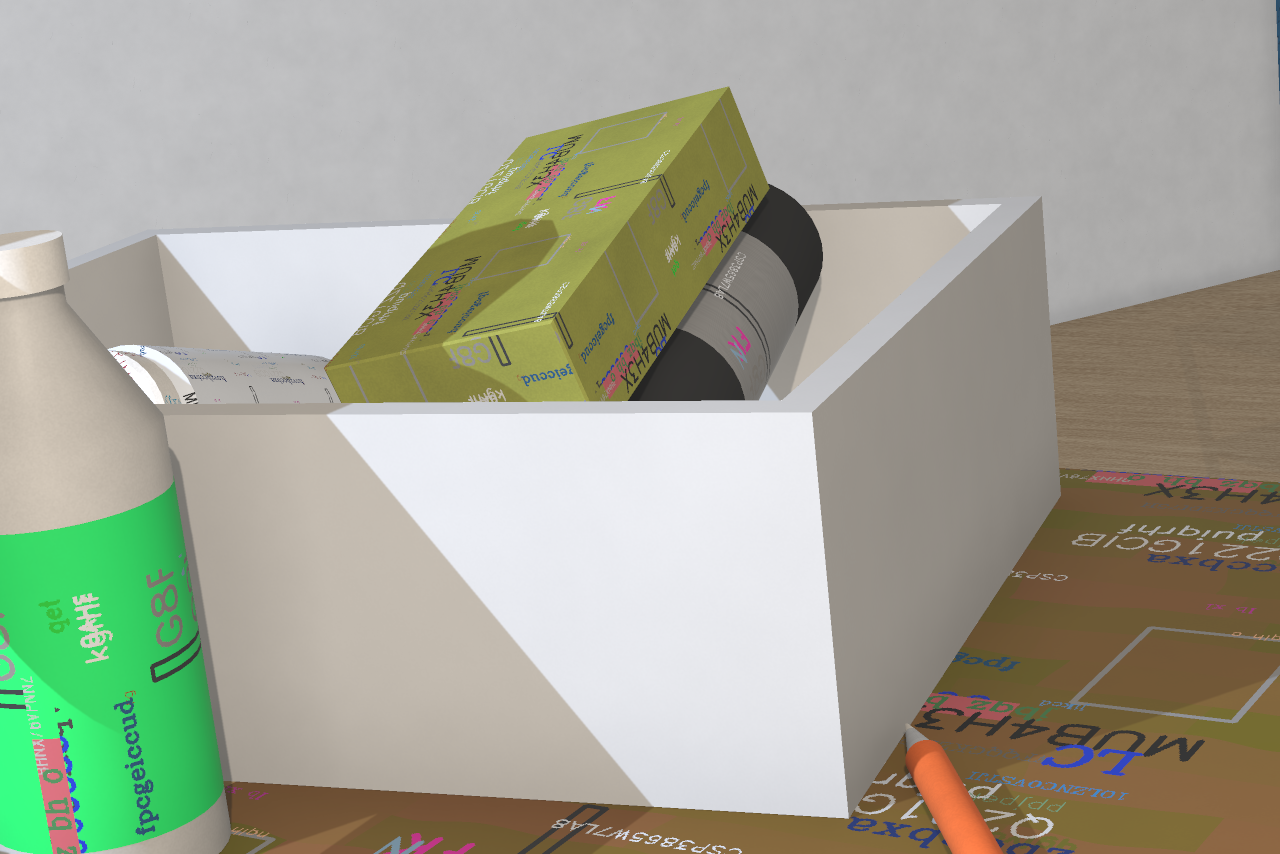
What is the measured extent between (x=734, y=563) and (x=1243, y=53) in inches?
142.00

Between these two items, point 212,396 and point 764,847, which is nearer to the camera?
point 764,847

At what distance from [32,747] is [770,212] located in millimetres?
356

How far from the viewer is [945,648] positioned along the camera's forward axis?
2.592ft

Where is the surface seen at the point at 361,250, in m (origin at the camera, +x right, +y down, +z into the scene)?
(-0.118, -0.074, 1.024)

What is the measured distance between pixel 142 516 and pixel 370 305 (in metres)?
0.363

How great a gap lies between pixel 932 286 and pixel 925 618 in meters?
0.110

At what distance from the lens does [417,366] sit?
767 mm

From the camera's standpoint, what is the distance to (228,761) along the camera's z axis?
2.502 feet

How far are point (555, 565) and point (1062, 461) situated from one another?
2.620 meters

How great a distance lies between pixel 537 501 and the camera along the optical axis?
696 millimetres

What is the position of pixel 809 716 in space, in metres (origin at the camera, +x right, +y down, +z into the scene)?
(0.048, 0.082, 0.685)

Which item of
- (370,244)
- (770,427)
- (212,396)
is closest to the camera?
(770,427)

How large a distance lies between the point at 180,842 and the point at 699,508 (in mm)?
178

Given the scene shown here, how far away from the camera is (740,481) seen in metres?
0.672

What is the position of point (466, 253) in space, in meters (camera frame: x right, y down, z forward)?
(-0.059, -0.059, 0.827)

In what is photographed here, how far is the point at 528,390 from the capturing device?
75.7cm

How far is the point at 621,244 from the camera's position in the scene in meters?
0.786

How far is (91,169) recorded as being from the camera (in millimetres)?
3205

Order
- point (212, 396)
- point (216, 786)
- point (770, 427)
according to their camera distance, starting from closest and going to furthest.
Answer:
point (770, 427) → point (216, 786) → point (212, 396)

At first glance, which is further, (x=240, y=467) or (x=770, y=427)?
(x=240, y=467)

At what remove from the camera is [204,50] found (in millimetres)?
3247
